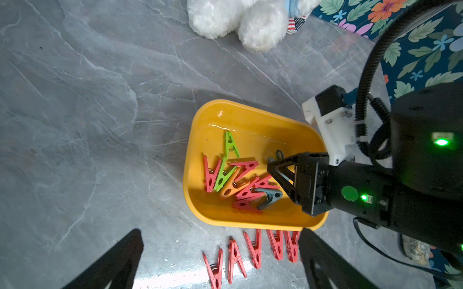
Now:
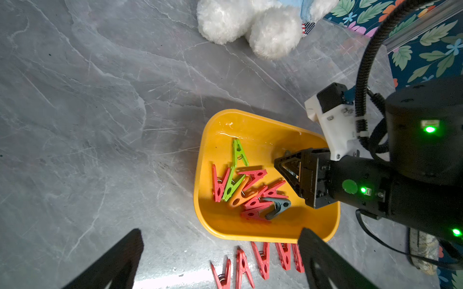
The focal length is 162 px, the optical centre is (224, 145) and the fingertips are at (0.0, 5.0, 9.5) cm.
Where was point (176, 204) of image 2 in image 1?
[168, 194]
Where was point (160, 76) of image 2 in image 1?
[151, 69]
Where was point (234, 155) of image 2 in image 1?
[225, 147]
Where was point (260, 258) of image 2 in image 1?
[252, 248]
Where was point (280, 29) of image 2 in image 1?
[267, 21]
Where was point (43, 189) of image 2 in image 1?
[33, 179]
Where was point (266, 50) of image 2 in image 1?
[254, 42]
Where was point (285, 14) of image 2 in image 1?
[271, 6]
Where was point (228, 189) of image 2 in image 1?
[219, 180]
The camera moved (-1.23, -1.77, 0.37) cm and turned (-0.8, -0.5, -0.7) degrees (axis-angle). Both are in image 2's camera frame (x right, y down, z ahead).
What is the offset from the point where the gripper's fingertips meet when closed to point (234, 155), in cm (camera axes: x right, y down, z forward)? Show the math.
Same point in image 1: (225, 147)
Lens distortion: small
Corrected for the turn = (225, 147) rotated by (0.8, 0.5, 0.7) degrees = (226, 145)
Shift in y = 145 − 155 = -10 px
Pixels from centre = 145 − 145 = 0 px
Depth = (focal length × move down − pixels from centre × move ahead) / shift = (162 × (-1.77) − 0 × 0.37) / (-10) = (-286.74 − 0) / (-10) = -286.74 / (-10) = 28.7 cm
Right of the camera = (x − centre x) × depth / focal length = (234 − 224) × 28.7 / 162 = 1.8 cm
Down from the camera = (y − centre y) × depth / focal length = (155 − 145) × 28.7 / 162 = 1.8 cm
Offset = (right, down, depth) − fingertips = (1.8, 1.8, 28.7) − (0.0, 5.0, 9.5) = (1.8, -3.2, 19.2) cm
Is that point where the fingertips would close? no
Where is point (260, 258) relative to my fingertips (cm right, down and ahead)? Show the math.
Same point in image 1: (252, 248)
Lens distortion: small, but non-square pixels can throw off triangulation
Estimated depth ≈ 26.2 cm
Right of the camera ≈ 6.0 cm
Down from the camera ≈ 17.2 cm
Offset = (right, down, depth) − fingertips = (6.0, 17.2, 26.2) − (0.0, 5.0, 9.5) = (6.0, 12.2, 16.7) cm
Is that point where the fingertips would close? no
